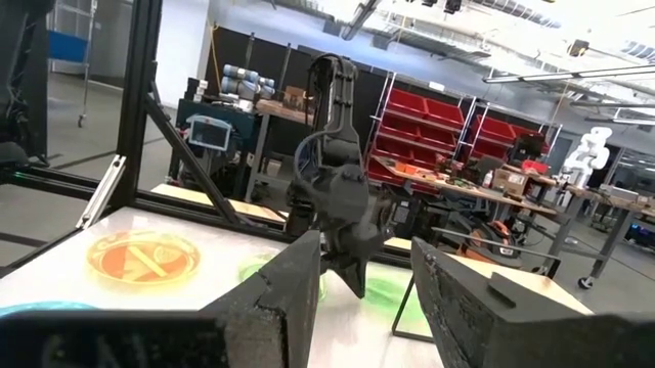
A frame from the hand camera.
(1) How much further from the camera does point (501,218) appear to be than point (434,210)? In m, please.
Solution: 0.51 meters
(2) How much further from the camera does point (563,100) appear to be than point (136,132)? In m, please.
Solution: 4.24 meters
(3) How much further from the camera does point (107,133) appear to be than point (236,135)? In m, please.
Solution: 1.15 meters
